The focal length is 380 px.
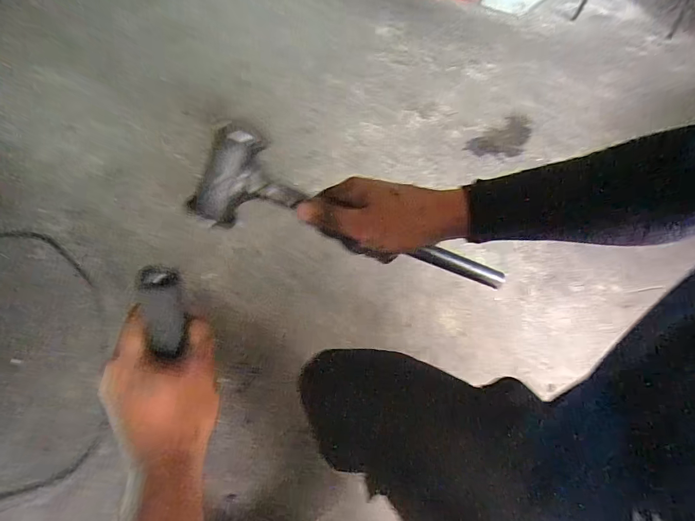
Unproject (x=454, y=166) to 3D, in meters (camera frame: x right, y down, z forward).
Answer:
(0.397, -0.350, 1.389)

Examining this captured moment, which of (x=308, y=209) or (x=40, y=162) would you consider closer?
(x=308, y=209)

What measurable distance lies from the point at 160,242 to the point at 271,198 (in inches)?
35.08

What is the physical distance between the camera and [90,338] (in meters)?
0.941

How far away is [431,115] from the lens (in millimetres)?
1563

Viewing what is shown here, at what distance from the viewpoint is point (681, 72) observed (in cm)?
190.7

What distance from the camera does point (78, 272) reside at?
100.7 centimetres

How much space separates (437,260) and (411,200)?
102mm

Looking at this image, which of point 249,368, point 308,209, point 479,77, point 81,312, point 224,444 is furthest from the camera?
point 479,77

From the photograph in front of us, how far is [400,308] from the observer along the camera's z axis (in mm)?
991

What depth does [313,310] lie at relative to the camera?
3.160ft

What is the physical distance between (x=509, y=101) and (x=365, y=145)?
0.719 metres

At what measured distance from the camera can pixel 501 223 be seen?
358 mm

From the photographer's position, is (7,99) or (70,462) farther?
(7,99)

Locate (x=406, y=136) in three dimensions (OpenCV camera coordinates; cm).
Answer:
(23.4, -49.3, 148.9)

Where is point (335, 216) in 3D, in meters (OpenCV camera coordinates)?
(-0.011, -0.040, 0.341)

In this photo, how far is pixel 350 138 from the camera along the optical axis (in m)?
1.430

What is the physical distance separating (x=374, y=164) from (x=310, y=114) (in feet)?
1.351

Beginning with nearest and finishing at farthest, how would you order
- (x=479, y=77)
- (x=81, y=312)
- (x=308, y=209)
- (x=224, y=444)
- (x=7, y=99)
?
(x=308, y=209) → (x=224, y=444) → (x=81, y=312) → (x=7, y=99) → (x=479, y=77)

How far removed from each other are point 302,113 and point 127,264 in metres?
0.898

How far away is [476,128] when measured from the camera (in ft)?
5.047

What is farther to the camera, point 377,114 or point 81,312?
point 377,114

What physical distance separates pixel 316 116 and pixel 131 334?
4.661ft
